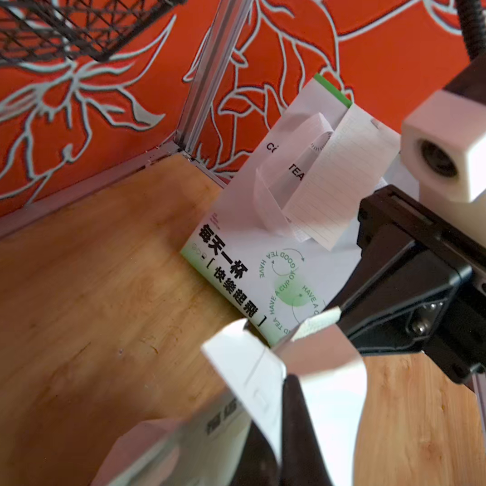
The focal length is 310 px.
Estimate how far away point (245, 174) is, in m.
0.366
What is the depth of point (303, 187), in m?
0.349
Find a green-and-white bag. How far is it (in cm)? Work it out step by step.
Pixel: (254, 236)
Opposite edges: (231, 303), (375, 119)
Apparent size = √((375 - 231)² + (303 - 119)²) = 234 px
Real size ≈ 26.0 cm
Depth = focal length × real size / apparent size = 310 × 26.0 / 234 = 34.4 cm
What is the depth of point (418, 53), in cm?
44.8
